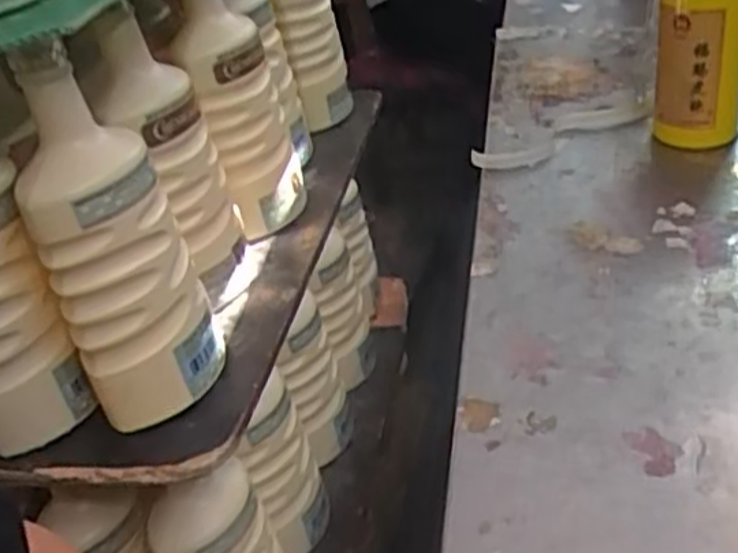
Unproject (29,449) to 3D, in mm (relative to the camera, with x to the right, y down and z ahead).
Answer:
(-214, 109, 550)

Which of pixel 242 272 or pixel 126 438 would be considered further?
pixel 242 272

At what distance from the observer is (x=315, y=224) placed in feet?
2.432

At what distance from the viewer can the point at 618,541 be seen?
1.513 feet

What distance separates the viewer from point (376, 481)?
1.072 meters

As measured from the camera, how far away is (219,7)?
0.617 meters

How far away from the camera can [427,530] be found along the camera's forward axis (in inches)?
41.39

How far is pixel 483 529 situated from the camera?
47.7 cm

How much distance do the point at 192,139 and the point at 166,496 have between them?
0.248 m

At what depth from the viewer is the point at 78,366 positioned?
1.798 feet

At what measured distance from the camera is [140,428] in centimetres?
55.2

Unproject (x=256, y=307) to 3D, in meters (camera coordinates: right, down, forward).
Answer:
(-0.085, 0.024, 0.653)

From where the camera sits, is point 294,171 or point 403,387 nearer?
point 294,171

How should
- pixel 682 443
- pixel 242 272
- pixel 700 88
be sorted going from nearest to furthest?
pixel 682 443, pixel 242 272, pixel 700 88

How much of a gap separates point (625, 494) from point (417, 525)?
23.67 inches

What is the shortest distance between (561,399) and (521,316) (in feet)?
0.315

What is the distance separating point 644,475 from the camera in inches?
19.61

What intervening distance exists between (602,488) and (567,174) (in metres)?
0.381

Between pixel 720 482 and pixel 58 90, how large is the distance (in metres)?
0.433

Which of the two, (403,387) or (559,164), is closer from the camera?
(559,164)

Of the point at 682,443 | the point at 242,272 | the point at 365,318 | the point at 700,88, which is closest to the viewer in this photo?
the point at 682,443

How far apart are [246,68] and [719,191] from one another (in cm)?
42.0

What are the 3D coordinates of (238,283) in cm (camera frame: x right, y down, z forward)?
(-10.3, 0.5, 68.3)
